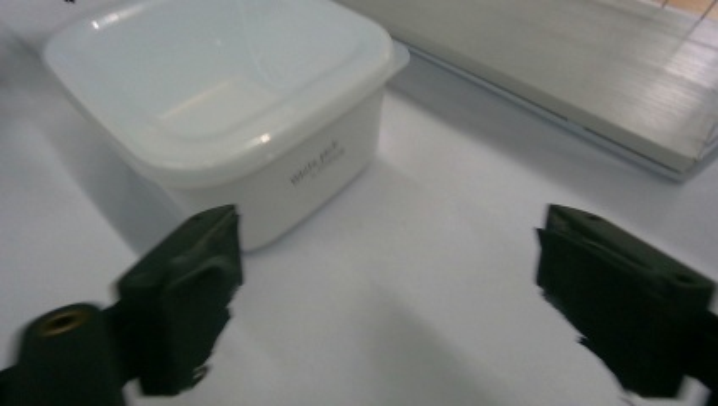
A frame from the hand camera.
- what depth is the surface at x=447, y=361 at
[millimeters] Tell me briefly.
- Around 140 mm.
- Which is further into the scene, the surface at x=490, y=266 or the surface at x=334, y=386? Answer in a sentence.
- The surface at x=490, y=266 sits farther back.
- Which is further off, the surface at x=683, y=376 or the surface at x=657, y=54? Tell me briefly.
- The surface at x=657, y=54, by depth.
- Which of these is closer to the viewer: the surface at x=278, y=170 or the surface at x=293, y=220? Answer in a sentence.
- The surface at x=278, y=170 is nearer.
- What's the 3D distance the surface at x=278, y=170 to the surface at x=334, y=386 in millimeters? Tell me briefly.
- About 84 mm, straight-line.
